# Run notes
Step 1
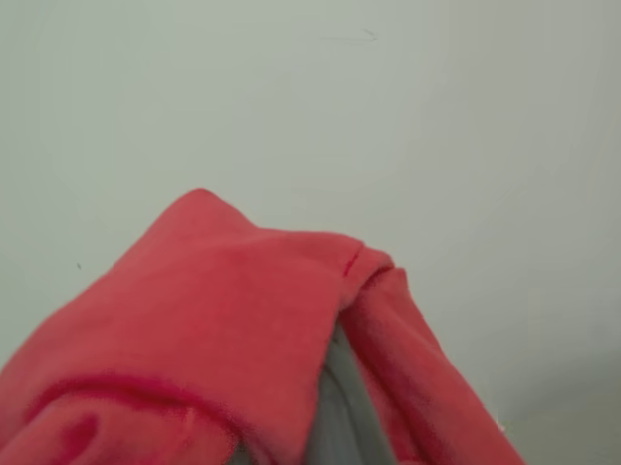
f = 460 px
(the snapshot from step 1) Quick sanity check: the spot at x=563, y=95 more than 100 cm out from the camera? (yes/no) no
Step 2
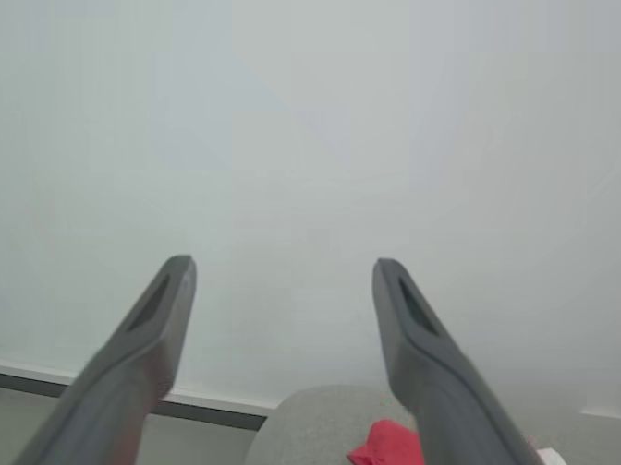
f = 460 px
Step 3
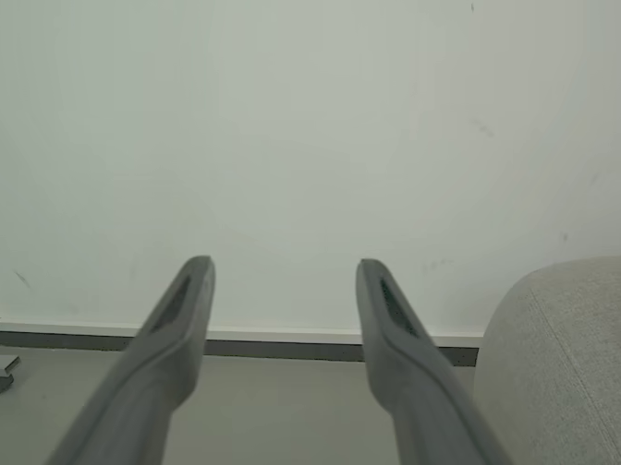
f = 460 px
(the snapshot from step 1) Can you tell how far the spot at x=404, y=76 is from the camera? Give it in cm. 62.4 cm
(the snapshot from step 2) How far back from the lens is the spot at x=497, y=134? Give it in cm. 63.7 cm
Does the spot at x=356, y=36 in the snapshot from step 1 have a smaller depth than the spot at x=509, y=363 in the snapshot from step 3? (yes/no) no
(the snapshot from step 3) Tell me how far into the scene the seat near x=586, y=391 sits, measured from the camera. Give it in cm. 33.6 cm
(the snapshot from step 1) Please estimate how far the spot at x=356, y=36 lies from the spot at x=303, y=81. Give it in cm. 9.2 cm
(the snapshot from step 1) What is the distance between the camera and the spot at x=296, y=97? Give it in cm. 58.4 cm
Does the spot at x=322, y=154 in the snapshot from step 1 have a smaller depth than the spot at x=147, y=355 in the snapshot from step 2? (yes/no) no
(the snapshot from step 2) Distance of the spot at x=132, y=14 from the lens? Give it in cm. 60.2 cm
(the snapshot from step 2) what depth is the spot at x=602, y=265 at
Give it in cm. 70.1 cm
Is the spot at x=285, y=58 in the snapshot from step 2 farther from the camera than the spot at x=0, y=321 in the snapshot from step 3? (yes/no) no
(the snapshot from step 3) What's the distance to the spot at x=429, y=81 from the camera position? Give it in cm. 65.3 cm
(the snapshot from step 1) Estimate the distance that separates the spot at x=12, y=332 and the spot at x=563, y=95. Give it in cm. 83.3 cm
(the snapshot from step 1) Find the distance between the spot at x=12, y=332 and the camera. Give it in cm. 51.5 cm
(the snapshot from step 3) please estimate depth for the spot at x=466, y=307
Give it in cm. 78.7 cm
